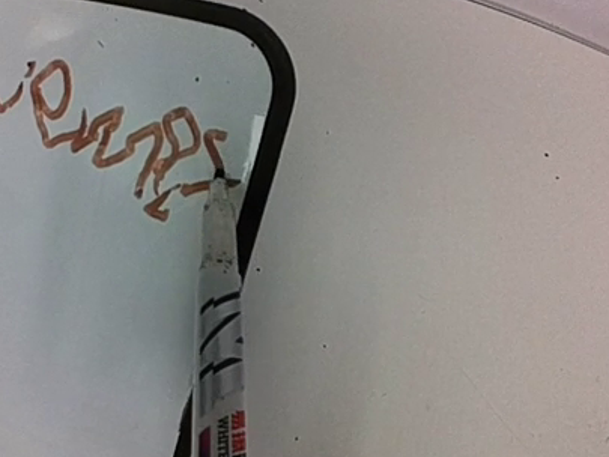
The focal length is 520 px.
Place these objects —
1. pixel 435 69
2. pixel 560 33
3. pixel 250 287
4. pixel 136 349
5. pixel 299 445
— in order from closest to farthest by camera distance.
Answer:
pixel 136 349 → pixel 299 445 → pixel 250 287 → pixel 435 69 → pixel 560 33

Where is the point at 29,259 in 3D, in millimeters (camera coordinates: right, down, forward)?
(-87, 10, 148)

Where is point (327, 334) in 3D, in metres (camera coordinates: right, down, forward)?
(0.013, 0.058, 0.280)

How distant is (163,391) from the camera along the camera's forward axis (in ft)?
0.524

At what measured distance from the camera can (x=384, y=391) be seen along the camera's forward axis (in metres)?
0.269

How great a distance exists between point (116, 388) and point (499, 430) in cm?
21.5

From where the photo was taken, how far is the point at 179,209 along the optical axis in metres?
0.140

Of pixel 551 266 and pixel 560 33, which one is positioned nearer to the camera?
pixel 551 266

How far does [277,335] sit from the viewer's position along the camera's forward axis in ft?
0.899

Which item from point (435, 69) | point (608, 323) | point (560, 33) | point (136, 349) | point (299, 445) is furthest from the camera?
point (560, 33)

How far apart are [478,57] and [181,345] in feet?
1.291

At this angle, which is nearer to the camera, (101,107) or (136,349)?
(101,107)

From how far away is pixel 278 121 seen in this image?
0.430 feet

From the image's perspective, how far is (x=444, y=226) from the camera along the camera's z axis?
1.088 feet

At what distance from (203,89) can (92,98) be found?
3.2 cm

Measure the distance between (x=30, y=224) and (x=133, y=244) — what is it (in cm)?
3.5

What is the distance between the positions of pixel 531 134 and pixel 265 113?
0.335 meters

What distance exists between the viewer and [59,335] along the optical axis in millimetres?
156

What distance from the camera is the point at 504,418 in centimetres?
27.3

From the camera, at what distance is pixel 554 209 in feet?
1.179

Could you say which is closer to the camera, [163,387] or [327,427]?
[163,387]

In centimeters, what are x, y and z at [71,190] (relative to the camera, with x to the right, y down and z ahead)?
(-6.8, -1.1, 14.0)

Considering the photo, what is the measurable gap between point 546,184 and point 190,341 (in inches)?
12.53
